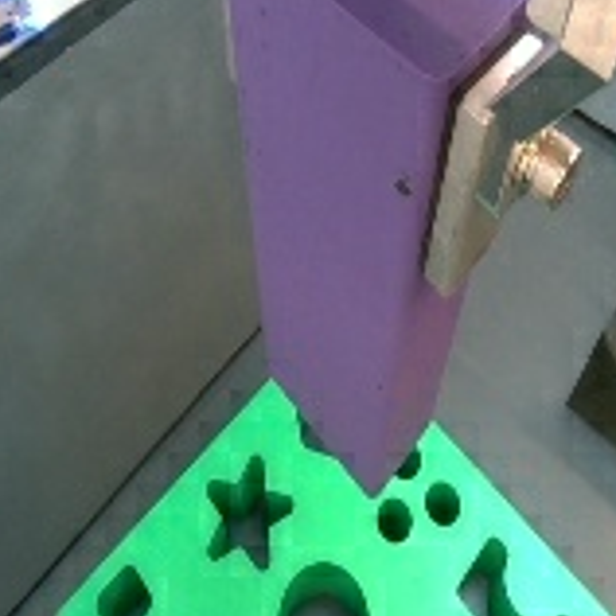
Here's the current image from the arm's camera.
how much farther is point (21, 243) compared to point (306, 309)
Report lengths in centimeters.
~19.8 cm

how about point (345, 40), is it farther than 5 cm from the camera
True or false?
True

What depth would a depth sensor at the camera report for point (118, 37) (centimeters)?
~42.5 cm

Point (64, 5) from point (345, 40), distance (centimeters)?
~52.4 cm

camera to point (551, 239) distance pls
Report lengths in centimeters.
~53.5 cm

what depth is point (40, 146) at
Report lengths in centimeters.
~40.1 cm

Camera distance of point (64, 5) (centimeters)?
~55.4 cm

